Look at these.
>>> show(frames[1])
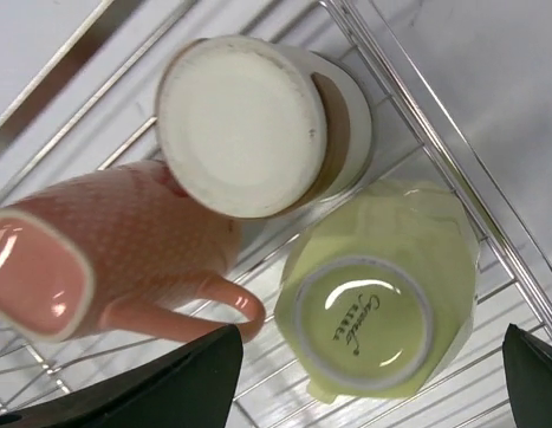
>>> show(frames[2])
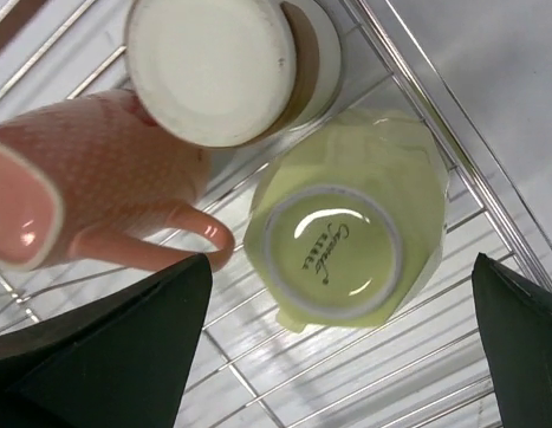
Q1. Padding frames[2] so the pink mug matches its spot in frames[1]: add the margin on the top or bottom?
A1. top

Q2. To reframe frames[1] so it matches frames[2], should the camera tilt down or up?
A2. down

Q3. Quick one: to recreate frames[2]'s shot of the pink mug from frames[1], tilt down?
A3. yes

